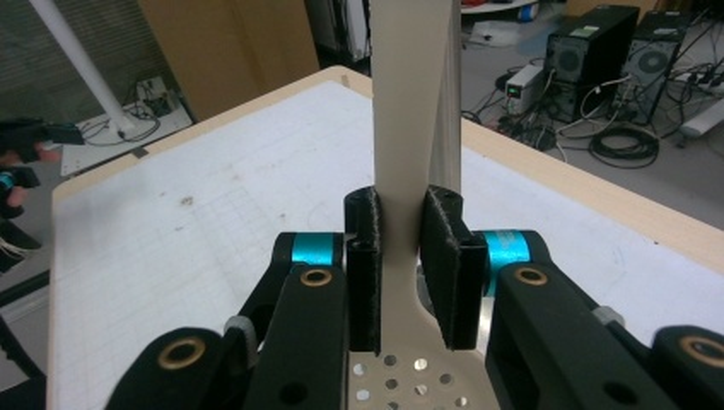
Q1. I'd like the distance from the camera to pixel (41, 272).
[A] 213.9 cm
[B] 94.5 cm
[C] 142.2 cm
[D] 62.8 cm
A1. [C]

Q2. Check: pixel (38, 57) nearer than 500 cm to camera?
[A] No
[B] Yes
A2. [B]

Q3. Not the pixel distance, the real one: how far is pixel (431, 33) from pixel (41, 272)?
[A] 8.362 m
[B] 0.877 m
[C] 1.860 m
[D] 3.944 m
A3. [C]

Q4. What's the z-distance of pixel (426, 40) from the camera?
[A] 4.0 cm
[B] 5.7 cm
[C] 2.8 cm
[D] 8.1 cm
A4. [D]

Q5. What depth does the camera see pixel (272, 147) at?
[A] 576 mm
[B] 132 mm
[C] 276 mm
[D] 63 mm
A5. [A]

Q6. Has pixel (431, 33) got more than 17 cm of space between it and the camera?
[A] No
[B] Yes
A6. [A]

